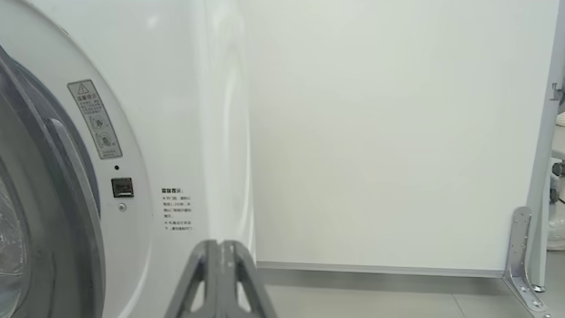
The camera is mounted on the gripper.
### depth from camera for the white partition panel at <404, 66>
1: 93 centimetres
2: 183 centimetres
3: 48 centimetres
1

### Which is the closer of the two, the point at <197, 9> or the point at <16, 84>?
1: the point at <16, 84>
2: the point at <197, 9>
1

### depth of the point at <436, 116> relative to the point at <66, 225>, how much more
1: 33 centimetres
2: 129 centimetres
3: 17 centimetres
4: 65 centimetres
4

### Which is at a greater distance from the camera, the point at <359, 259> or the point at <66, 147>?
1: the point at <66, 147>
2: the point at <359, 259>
2

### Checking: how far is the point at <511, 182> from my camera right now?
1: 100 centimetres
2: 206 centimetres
1

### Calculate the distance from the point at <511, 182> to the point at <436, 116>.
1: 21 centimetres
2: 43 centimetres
1

